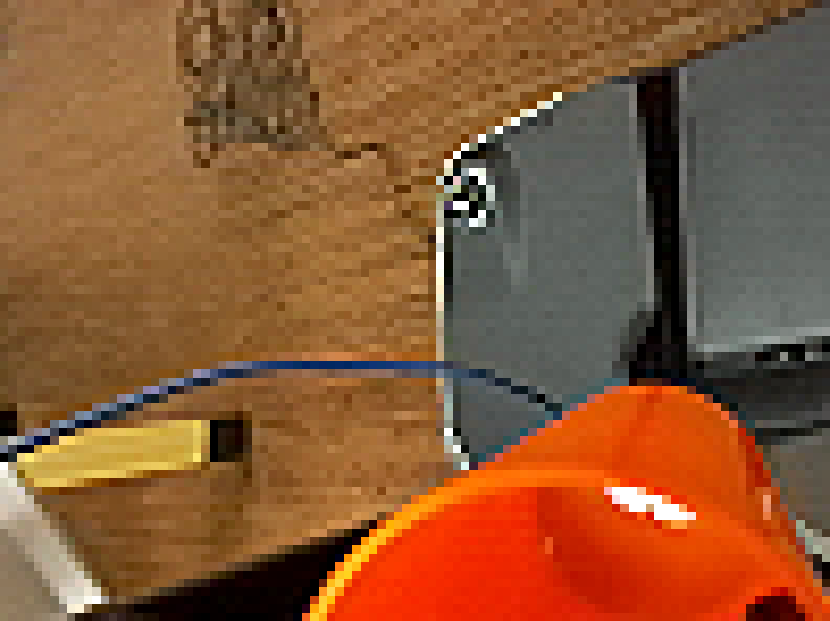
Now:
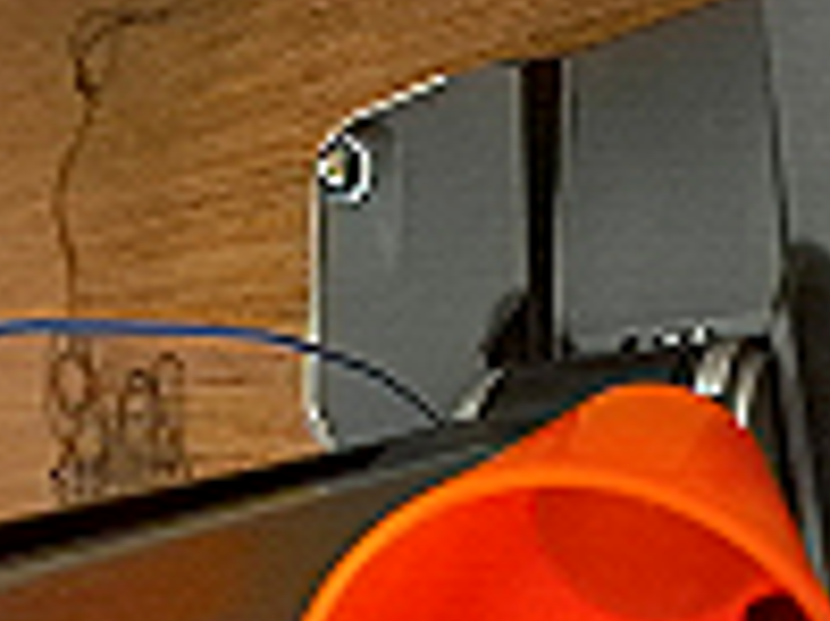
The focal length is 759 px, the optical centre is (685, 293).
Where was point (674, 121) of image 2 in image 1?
[798, 124]
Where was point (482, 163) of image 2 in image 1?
[603, 181]
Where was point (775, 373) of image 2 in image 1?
out of view
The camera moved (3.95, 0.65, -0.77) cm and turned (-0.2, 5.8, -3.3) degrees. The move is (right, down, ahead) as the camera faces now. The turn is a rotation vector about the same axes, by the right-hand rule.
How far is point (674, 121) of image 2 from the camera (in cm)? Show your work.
In image 1: (798, 124)
Lens distortion: small
Without the rotation = (798, 124) rotated by (0.2, -5.8, 3.3) degrees = (730, 128)
Parallax in x = 730 − 674 = 56 px
Pixels from centre = 730 − 685 = 45 px
Depth = (focal length × move right − pixels from centre × move ahead) / parallax = (759 × 3.95 − 45 × (-0.77)) / 56 = (2998.05 − (-34.65)) / 56 = 3032.7 / 56 = 54.2 cm
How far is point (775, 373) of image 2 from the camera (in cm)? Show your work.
In image 1: out of view, so can't triangulate
Depth by eye ≈ 38.5 cm
